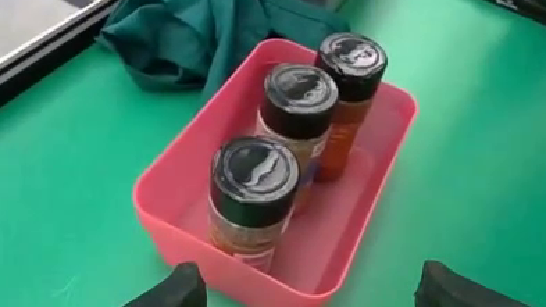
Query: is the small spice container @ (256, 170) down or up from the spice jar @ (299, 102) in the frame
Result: down
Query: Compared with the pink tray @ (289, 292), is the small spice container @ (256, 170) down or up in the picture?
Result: up
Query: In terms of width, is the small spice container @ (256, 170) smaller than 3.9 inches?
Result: yes
